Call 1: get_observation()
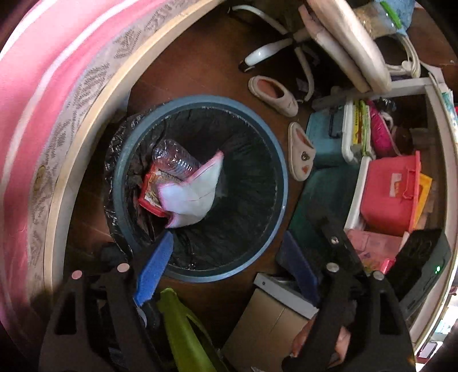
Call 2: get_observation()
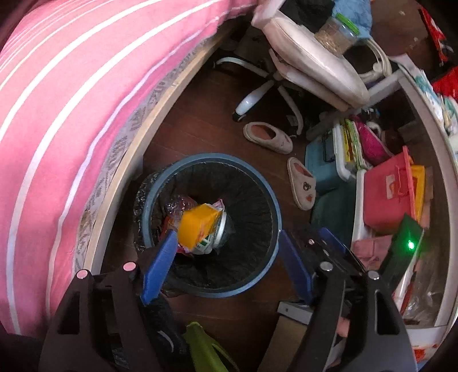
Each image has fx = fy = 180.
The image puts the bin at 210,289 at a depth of 279 millimeters.
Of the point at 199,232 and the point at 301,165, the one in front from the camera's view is the point at 199,232.
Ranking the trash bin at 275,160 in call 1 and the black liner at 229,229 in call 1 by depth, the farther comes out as the black liner.
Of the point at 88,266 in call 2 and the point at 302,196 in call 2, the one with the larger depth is the point at 302,196 in call 2.
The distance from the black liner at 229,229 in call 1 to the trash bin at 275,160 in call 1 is 168 millimeters.
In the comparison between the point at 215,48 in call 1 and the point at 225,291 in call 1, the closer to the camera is the point at 215,48 in call 1.
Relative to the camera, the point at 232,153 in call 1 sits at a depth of 365 millimeters.
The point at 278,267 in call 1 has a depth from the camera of 745 millimeters.
